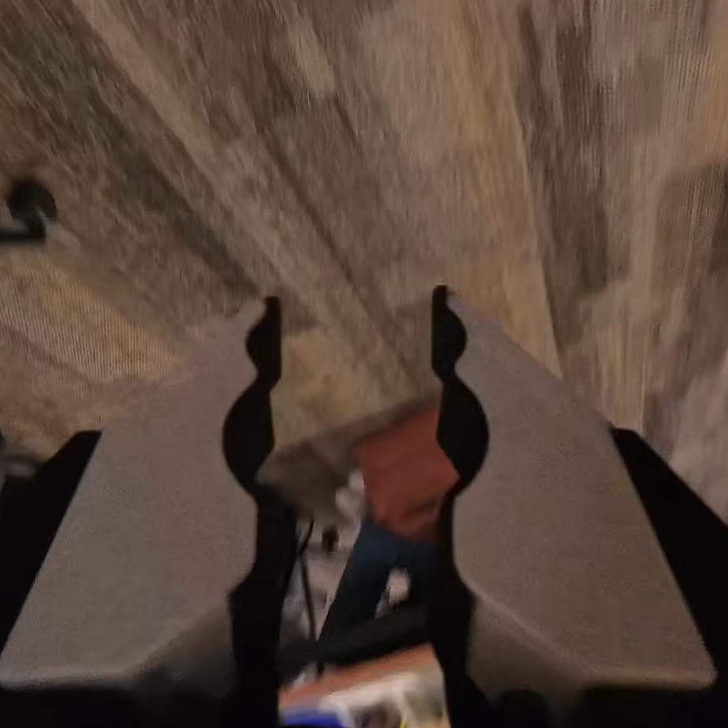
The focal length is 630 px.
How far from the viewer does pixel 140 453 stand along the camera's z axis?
3.49 inches

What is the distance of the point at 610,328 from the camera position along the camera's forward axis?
1707mm

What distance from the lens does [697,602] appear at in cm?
6.9

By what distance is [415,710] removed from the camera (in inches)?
60.39

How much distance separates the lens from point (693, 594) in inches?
2.76

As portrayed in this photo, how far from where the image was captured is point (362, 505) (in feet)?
7.178

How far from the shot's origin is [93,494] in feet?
0.269
